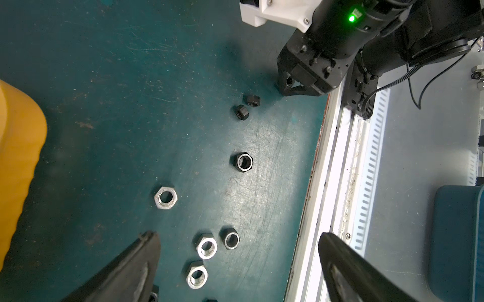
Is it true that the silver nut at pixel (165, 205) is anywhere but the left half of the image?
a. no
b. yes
a
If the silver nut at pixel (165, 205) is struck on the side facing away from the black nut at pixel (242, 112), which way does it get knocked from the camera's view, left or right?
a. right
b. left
a
